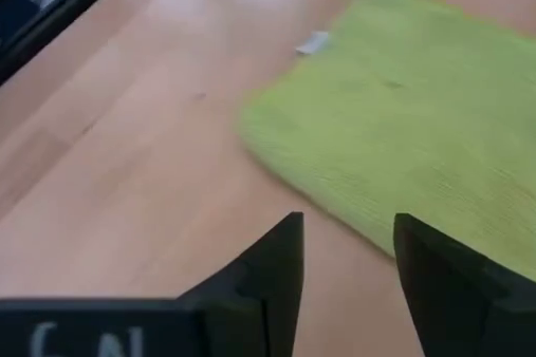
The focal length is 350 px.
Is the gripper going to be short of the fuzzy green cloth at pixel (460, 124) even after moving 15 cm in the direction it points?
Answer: no
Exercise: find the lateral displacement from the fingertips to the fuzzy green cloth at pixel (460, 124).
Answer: right by 6.8 cm
